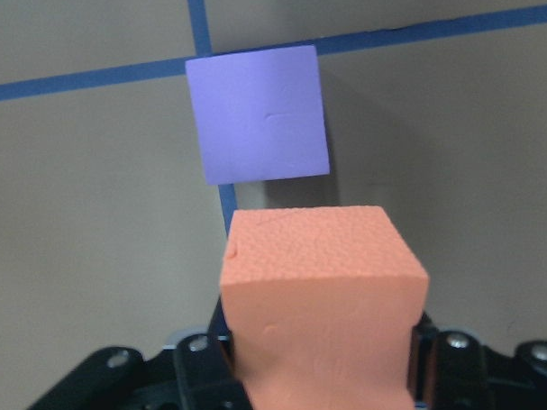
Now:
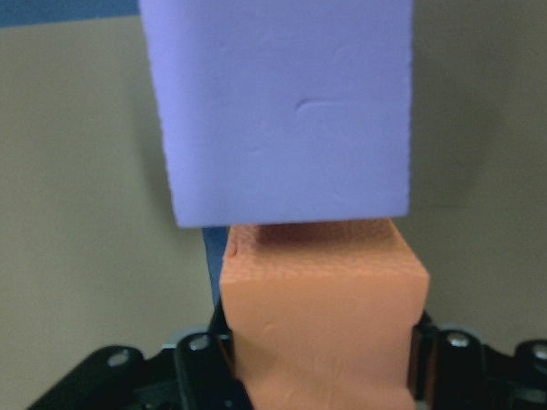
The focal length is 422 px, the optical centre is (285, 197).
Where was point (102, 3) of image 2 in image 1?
[159, 68]
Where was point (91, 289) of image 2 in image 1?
[150, 252]
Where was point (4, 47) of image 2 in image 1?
[101, 97]
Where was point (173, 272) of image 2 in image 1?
[203, 238]
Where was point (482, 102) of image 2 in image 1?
[396, 116]
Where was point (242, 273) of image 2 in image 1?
moved
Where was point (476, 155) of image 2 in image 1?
[396, 150]
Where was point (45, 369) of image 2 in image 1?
[117, 313]
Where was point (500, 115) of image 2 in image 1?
[409, 124]
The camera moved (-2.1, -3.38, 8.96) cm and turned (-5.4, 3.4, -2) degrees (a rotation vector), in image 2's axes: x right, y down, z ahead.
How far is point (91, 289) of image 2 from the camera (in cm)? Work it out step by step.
In image 1: (150, 252)
Lens distortion: small
Corrected for the turn = (150, 252) rotated by (5.4, -3.4, 2) degrees = (122, 207)
Shift in y = 207 - 289 = -82 px
Pixels from centre = 207 - 197 = 10 px
Depth = (focal length · move down - pixels from centre · move ahead) / shift = (422 · (-3.38) - 10 · 8.96) / (-82) = (-1426.36 - 89.6) / (-82) = -1515.96 / (-82) = 18.5 cm
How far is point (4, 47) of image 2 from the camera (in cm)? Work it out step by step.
In image 1: (101, 97)
Lens distortion: small
Corrected for the turn = (101, 97) rotated by (5.4, -3.4, 2) degrees = (69, 43)
Shift in x = 69 - 4 = 65 px
Pixels from centre = 69 - 285 = -216 px
Depth = (focal length · move right - pixels from centre · move ahead) / shift = (422 · (-2.1) - (-216) · 8.96) / 65 = (-886.2 - (-1935.36)) / 65 = 1049.16 / 65 = 16.1 cm
